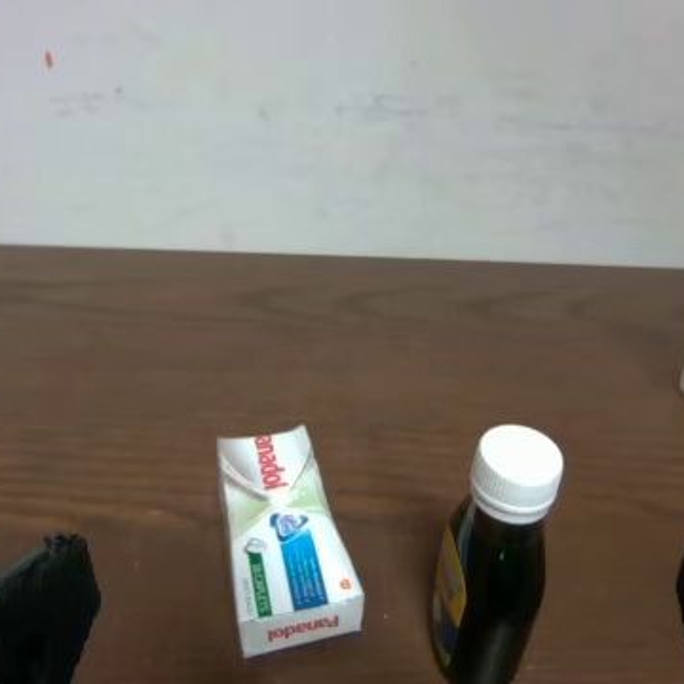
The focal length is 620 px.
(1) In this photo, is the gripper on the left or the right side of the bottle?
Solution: left
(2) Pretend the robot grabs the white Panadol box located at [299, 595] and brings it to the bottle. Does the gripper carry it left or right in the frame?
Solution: right
